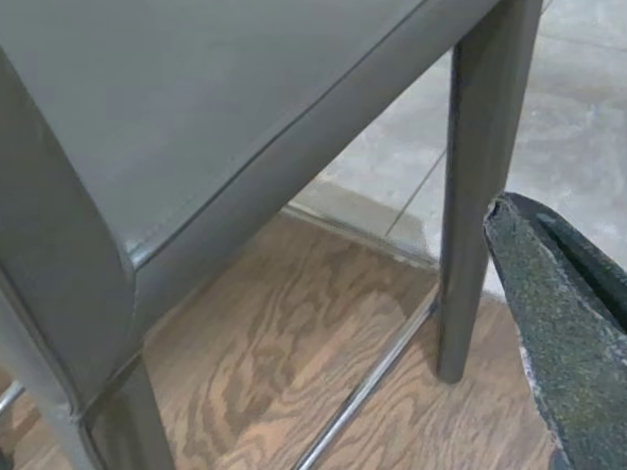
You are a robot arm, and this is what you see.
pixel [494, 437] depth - 77.3 cm.
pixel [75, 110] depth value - 29.1 cm.
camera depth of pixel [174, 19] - 33.3 cm.
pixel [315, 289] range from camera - 90.8 cm.
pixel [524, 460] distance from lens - 75.7 cm.
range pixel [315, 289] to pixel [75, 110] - 63.9 cm.
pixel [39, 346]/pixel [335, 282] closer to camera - Pixel [39, 346].
